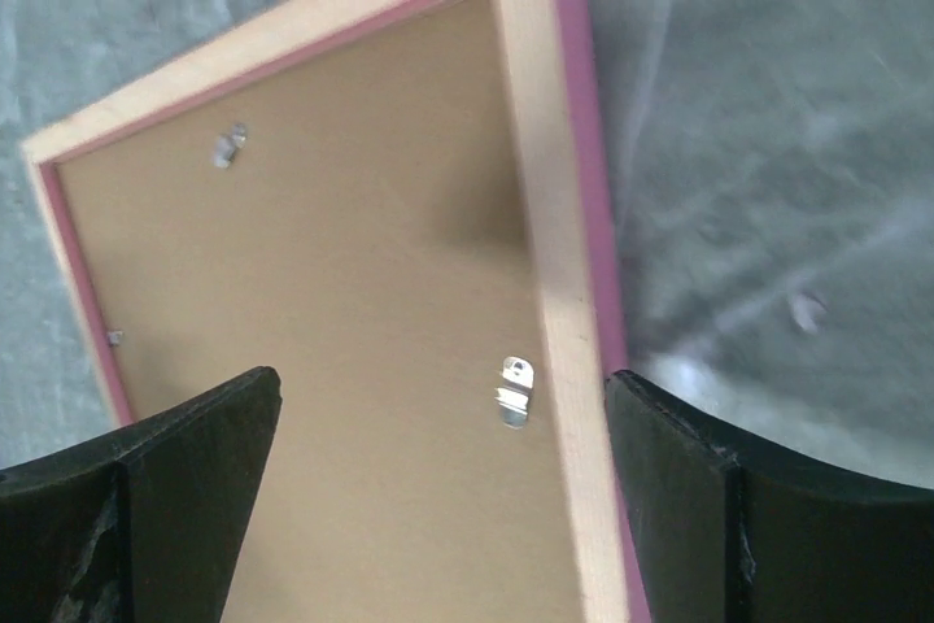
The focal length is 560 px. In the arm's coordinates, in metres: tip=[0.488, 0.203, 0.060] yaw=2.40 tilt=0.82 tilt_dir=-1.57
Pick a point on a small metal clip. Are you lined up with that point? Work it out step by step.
Small metal clip: at (515, 392)
Where the gripper would land, going straight down: (521, 336)
Offset right in the image: about -0.002 m
Offset up in the image: about -0.020 m
Image right, in the arm's axes = (cos(yaw), sin(yaw)) = (cos(2.40), sin(2.40)) = (-0.737, 0.675)
Image up, in the arm's axes = (-sin(yaw), cos(yaw)) = (-0.675, -0.737)
Move = offset right * image right + offset up * image up = -0.002 * (-0.737, 0.675) + (-0.020) * (-0.675, -0.737) = (0.015, 0.013) m
New position = tip + move = (0.488, 0.203) + (0.015, 0.013) = (0.503, 0.216) m
Length of the move = sqrt(0.015^2 + 0.013^2) = 0.01985 m
Lined up (within 0.02 m)? 0.01985 < 0.02, so yes
